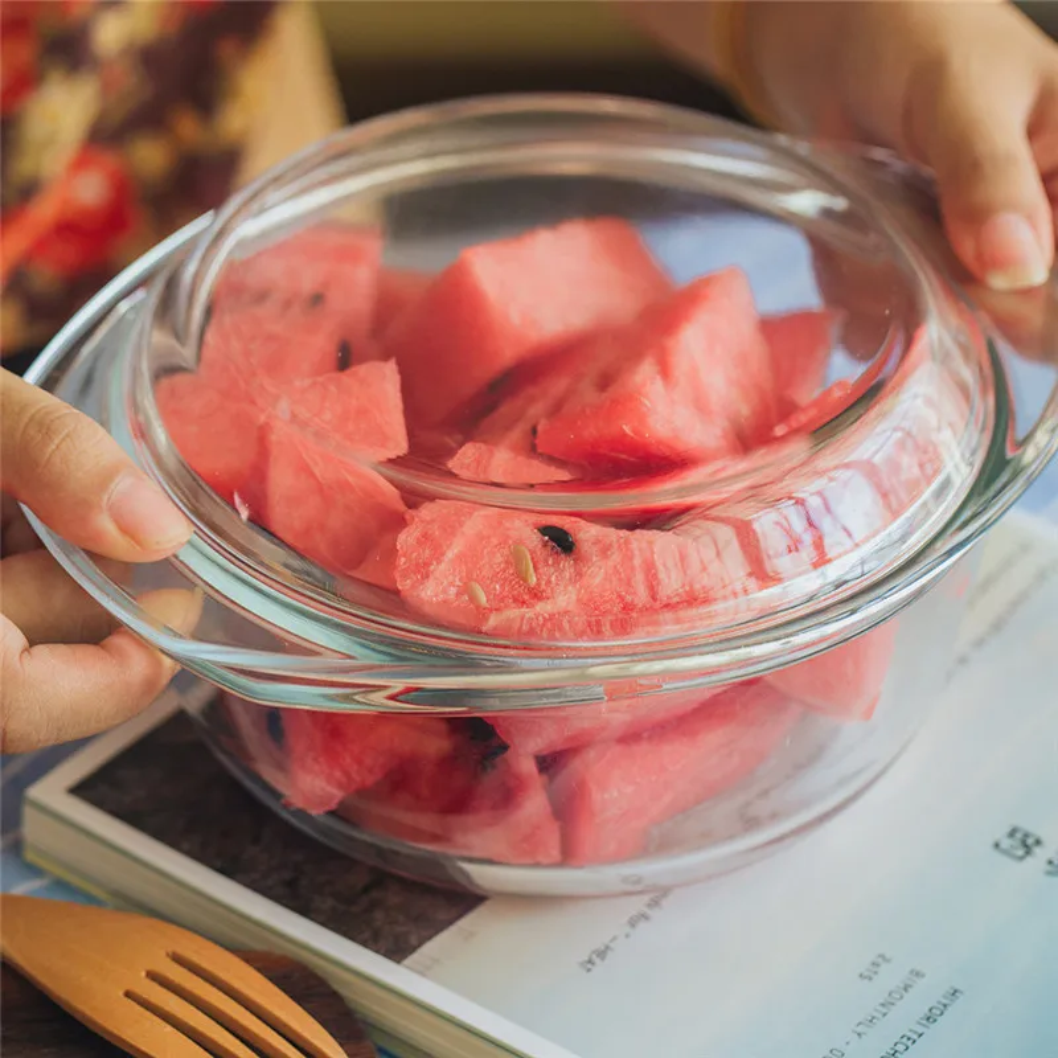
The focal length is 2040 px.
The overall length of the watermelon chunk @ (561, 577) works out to 7.5 cm.
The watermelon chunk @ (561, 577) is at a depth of 43.6 cm.
